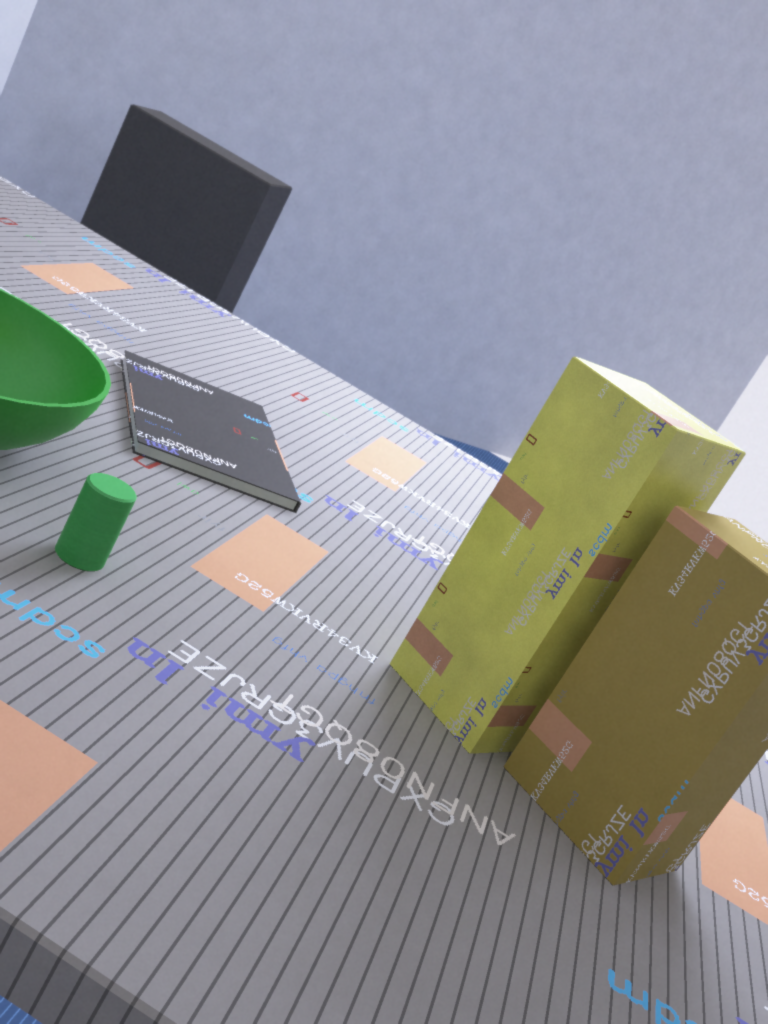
Prompt: quick check: the book at pixel (x=204, y=432) or the box at pixel (x=659, y=703) closer to cam? Tell me briefly.
Response: Going with the box.

Prompt: quick check: point (x=154, y=465) or point (x=729, y=527) closer to cam? Tell me briefly.
Response: Going with point (x=729, y=527).

Prompt: quick check: point (x=706, y=518) or point (x=652, y=378) closer to cam? Tell me briefly.
Response: Going with point (x=706, y=518).

Prompt: Need depth of the cylinder at pixel (x=95, y=522) from the camera. (Unit: m) Tell me briefly.
Response: Depth: 0.569 meters.

Prompt: How far away does point (x=706, y=695) sit from the point where this was shot? (Unit: m) Tell me briefly.
Response: 0.544 meters from the camera.

